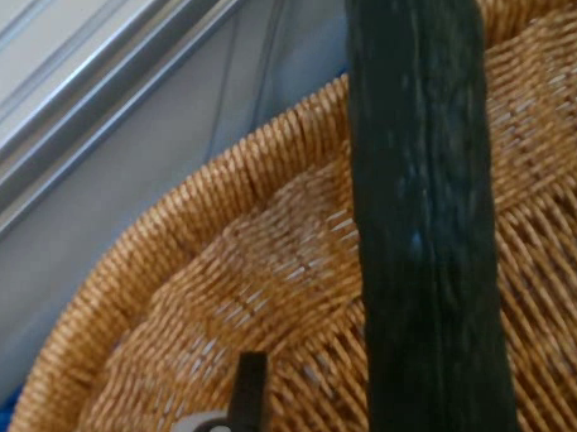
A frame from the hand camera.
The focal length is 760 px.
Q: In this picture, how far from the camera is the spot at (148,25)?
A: Looks like 38.6cm.
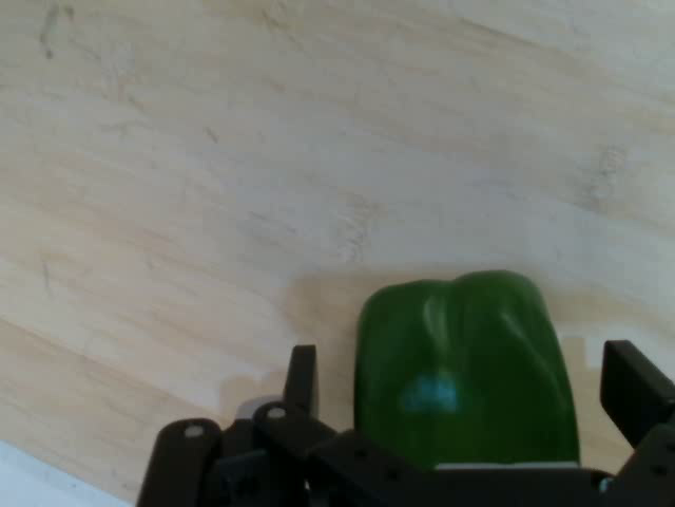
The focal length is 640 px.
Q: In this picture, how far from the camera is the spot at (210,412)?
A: Looks like 24.6cm.
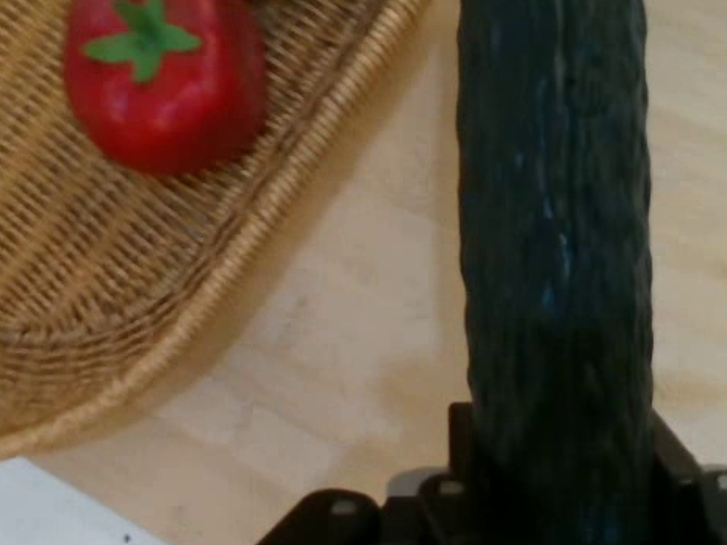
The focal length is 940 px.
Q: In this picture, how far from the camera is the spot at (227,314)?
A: Looks like 39.7cm.
